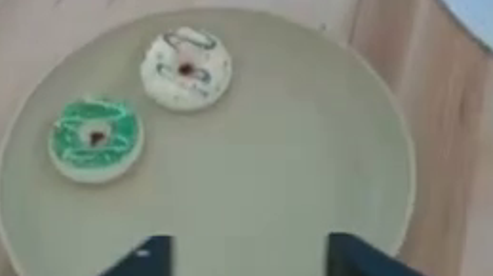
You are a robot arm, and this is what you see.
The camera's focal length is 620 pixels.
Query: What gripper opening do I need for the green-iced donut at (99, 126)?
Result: 46 mm
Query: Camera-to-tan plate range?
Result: 308 mm
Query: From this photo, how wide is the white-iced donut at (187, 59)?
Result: 48 mm
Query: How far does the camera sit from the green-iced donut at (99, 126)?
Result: 313 mm
